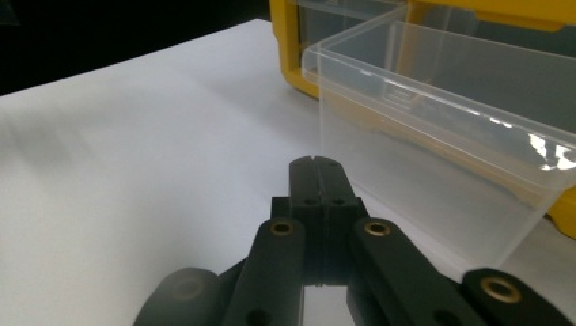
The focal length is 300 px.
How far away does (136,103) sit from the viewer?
1.098ft

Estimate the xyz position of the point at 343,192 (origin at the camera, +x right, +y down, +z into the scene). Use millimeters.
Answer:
(16, 9, 86)

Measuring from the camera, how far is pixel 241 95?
332 millimetres

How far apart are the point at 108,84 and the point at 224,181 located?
0.259 meters

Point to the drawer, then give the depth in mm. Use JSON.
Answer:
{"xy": [440, 136], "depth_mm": 112}

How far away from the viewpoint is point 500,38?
6.75 inches

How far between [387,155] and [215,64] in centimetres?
31.5

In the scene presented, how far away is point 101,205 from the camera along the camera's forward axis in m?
0.220

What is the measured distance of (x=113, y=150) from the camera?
10.68 inches

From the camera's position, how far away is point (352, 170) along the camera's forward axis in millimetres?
194

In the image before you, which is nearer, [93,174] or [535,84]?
[535,84]

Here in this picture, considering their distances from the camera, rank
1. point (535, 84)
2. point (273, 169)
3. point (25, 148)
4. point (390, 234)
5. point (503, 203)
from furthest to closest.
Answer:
1. point (25, 148)
2. point (273, 169)
3. point (535, 84)
4. point (503, 203)
5. point (390, 234)

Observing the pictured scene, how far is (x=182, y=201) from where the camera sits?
21.8 centimetres

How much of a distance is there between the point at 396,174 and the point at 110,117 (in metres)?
0.296

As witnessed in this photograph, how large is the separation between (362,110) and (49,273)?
210 mm

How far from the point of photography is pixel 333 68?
0.143 meters

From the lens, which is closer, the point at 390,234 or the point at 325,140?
the point at 390,234

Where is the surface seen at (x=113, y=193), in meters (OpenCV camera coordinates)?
(-0.135, 0.024, 0.228)
